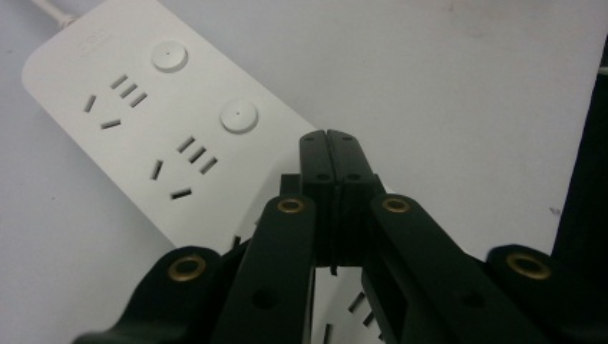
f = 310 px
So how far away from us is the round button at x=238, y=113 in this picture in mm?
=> 124 mm.
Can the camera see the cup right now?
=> No.
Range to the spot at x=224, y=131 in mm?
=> 123 mm.
